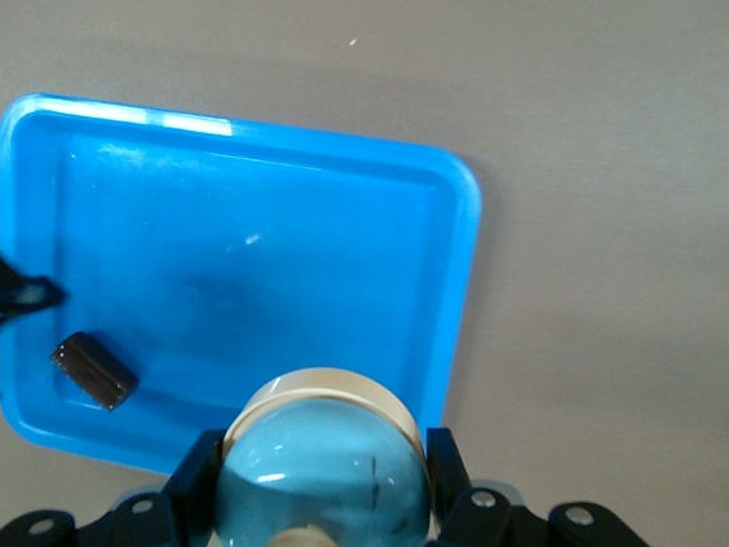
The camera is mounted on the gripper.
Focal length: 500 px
Input: The blue bell at (325,472) vs the surface at (95,102): is the first one nearer the camera? (yes/no)
Output: yes
Input: Is it the surface at (406,466) or the surface at (66,42) that's closer to the camera?
Output: surface at (406,466)
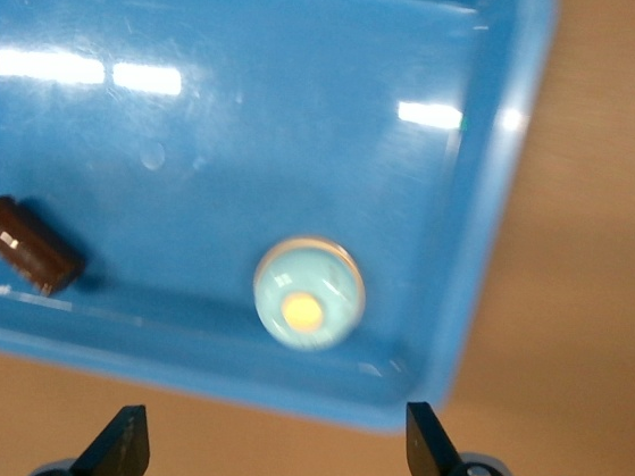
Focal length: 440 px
Input: Is it the dark electrolytic capacitor at (27,245) or the surface at (39,386) that's closer to the camera?
Output: dark electrolytic capacitor at (27,245)
